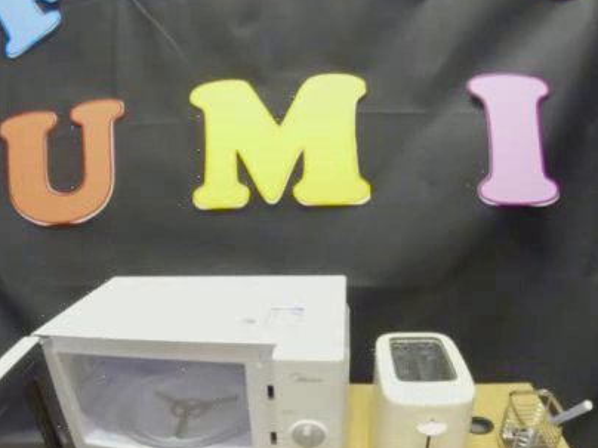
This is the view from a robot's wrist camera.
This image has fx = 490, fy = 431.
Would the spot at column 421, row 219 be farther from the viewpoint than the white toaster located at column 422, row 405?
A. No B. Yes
B. Yes
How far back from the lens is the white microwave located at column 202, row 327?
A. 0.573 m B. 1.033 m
A. 0.573 m
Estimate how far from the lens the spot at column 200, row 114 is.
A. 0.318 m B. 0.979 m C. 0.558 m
B. 0.979 m
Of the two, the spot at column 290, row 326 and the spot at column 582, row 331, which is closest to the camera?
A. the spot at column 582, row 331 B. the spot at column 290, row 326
B. the spot at column 290, row 326
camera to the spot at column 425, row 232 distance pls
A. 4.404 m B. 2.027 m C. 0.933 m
C. 0.933 m
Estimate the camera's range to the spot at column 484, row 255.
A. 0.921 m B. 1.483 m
A. 0.921 m
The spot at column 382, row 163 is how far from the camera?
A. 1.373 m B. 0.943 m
B. 0.943 m
